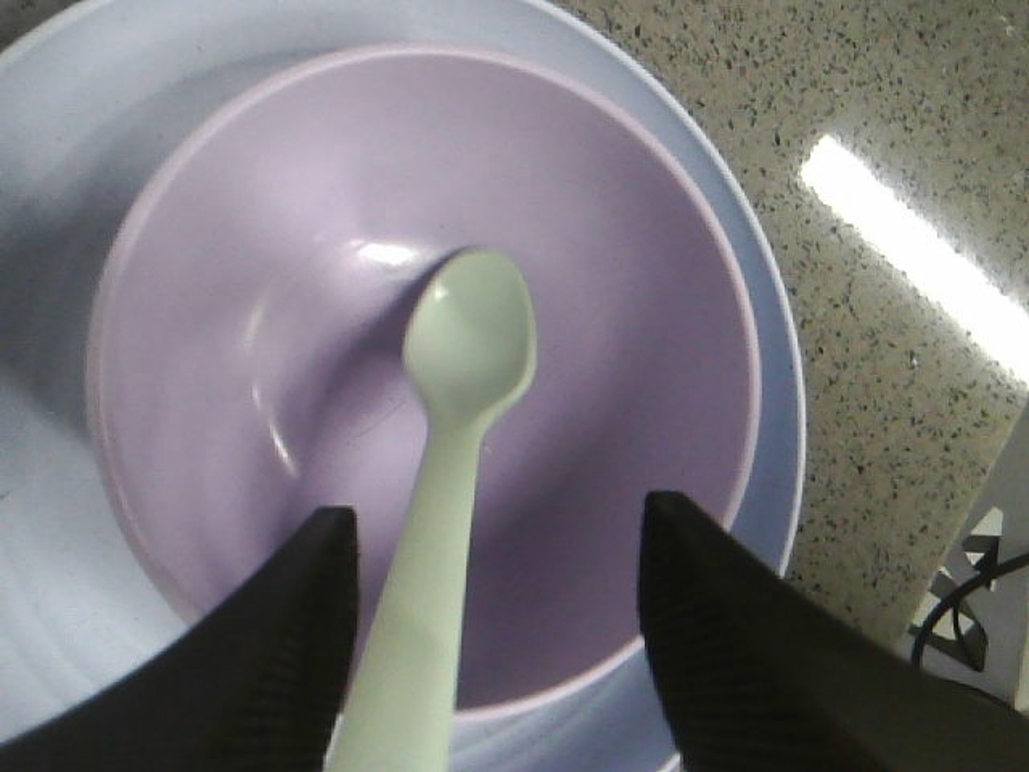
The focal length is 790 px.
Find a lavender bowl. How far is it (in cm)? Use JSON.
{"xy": [277, 253], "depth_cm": 18.9}
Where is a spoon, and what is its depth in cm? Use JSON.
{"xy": [470, 341], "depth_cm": 20.3}
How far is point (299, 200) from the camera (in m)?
0.182
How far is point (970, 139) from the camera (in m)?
0.266
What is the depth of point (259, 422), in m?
0.189
